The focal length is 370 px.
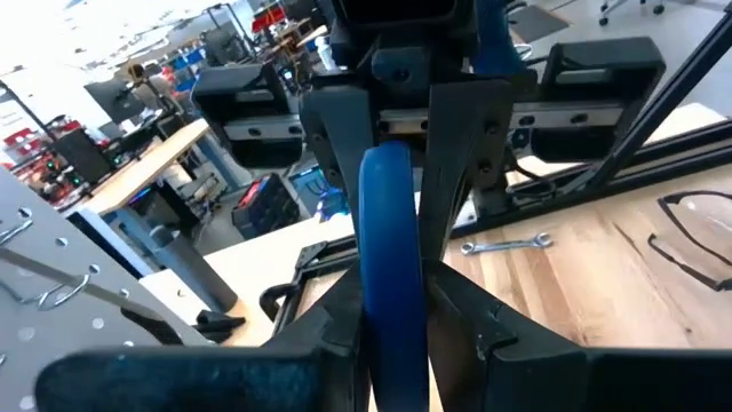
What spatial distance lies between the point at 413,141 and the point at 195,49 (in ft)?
14.52

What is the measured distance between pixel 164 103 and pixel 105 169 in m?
0.86

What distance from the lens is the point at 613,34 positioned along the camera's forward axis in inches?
108.05

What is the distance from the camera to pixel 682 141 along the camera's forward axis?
20.58 inches

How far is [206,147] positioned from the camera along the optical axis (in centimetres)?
365.5

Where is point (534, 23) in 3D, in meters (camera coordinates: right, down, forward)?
(1.597, -1.779, 3.525)

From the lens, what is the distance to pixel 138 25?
3.56 meters

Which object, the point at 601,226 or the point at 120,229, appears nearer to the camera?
the point at 601,226

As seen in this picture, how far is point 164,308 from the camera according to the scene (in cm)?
26.6

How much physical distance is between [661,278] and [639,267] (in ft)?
0.08

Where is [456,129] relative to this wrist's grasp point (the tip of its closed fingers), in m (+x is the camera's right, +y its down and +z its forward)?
(0.021, -0.047, 0.020)

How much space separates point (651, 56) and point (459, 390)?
0.410 feet

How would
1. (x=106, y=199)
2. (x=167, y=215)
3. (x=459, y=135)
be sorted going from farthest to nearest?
(x=167, y=215), (x=106, y=199), (x=459, y=135)

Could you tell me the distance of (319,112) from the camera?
0.14m

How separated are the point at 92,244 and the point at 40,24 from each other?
4.29 meters

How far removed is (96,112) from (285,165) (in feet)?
13.76

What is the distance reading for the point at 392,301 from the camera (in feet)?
0.25

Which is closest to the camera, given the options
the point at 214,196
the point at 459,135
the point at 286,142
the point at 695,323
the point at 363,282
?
the point at 363,282

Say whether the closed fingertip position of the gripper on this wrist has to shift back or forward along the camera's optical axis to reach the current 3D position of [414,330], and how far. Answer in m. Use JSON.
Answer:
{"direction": "back", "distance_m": 0.034}

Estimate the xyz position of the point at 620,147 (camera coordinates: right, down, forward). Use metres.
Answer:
(0.341, -0.083, 0.495)

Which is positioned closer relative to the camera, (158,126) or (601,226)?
(601,226)

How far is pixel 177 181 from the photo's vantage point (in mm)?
3752

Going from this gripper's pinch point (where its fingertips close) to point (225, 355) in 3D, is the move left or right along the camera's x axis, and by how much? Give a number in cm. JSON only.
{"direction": "left", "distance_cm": 2.4}

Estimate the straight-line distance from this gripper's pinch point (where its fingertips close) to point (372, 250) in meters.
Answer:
0.03

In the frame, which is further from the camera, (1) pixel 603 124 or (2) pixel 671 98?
(2) pixel 671 98

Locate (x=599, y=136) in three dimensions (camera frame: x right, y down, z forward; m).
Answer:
(0.102, -0.032, 0.162)

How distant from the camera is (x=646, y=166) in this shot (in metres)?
0.53
